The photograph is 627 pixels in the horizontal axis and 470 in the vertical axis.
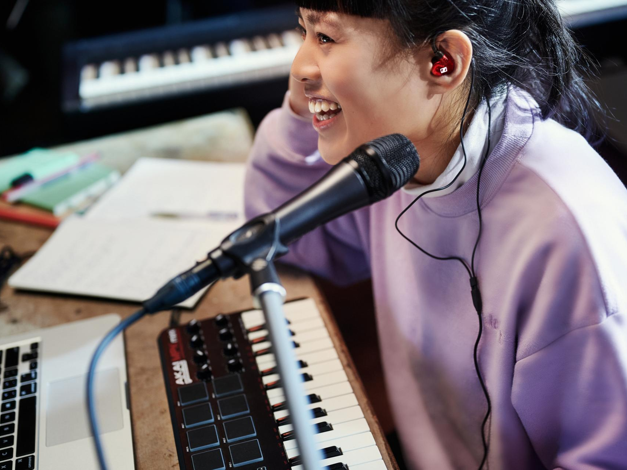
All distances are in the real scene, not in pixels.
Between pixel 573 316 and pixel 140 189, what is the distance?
90 centimetres

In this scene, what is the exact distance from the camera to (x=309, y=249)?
1080 millimetres

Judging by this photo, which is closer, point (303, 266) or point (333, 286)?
point (303, 266)

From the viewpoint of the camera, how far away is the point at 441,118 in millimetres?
811

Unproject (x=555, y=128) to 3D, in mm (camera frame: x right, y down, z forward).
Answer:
(325, -143, 825)

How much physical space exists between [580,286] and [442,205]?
227mm

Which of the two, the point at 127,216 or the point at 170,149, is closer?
the point at 127,216

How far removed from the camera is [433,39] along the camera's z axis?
74cm

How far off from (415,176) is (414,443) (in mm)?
438

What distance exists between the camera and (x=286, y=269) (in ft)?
3.48

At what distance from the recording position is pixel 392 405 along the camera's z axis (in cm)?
108

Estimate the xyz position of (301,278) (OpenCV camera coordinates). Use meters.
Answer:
(-0.02, 0.07, 1.04)

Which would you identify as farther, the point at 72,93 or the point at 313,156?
the point at 72,93

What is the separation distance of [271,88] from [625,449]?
1395 millimetres

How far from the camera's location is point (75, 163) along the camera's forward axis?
1.35 metres

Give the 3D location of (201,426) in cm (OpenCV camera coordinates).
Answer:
(-14, 23, 76)

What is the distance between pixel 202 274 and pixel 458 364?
0.52m

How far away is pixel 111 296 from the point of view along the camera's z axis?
3.31 feet

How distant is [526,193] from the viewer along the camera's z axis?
77cm

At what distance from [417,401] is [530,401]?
0.84 ft

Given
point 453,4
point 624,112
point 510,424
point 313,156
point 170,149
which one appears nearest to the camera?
point 453,4

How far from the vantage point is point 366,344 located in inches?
52.7

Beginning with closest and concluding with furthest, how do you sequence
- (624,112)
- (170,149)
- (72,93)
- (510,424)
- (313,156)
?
(510,424), (313,156), (170,149), (72,93), (624,112)
